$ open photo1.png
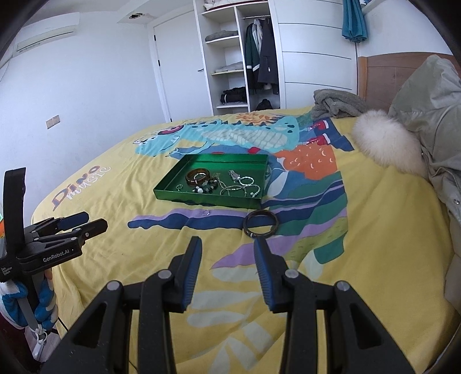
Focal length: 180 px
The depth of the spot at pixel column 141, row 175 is 63.1cm.
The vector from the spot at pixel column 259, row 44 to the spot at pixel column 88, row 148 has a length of 210.0cm.
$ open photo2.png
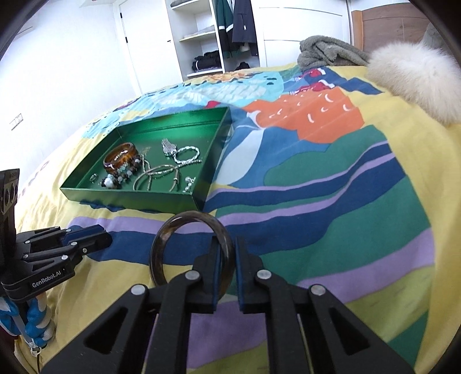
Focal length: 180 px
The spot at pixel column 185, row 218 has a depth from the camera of 13.1cm.
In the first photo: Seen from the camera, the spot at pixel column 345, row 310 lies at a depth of 4.9cm.
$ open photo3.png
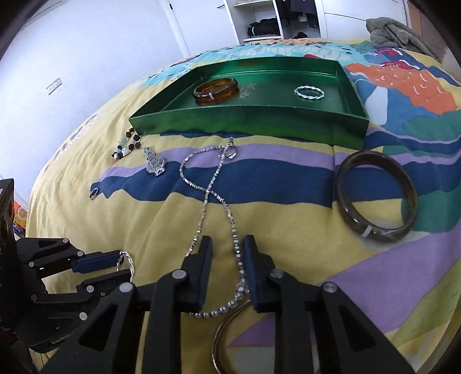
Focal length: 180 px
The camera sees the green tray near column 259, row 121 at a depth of 15.4cm.
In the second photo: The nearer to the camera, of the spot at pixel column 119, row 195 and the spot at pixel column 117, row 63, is the spot at pixel column 119, row 195.
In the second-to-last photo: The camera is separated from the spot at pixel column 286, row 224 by 14.0cm.
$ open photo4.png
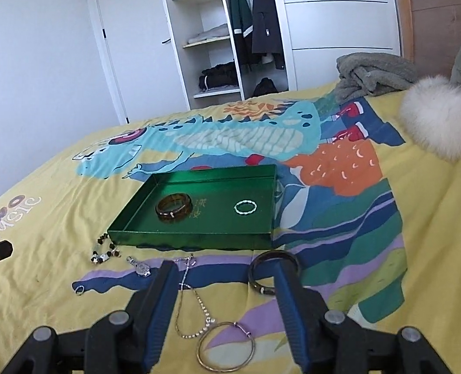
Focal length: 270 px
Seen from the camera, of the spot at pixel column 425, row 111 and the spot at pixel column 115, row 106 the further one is the spot at pixel column 115, row 106.
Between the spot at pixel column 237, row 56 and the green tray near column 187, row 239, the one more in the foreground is the green tray near column 187, row 239.
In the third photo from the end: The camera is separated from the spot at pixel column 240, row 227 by 15.0cm.
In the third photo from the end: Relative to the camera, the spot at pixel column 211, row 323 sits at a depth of 10.1cm.
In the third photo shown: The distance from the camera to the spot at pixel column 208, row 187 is 14.5cm.
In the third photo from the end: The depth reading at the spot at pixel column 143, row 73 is 181.2cm.
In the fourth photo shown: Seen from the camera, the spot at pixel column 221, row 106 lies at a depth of 126.4cm.
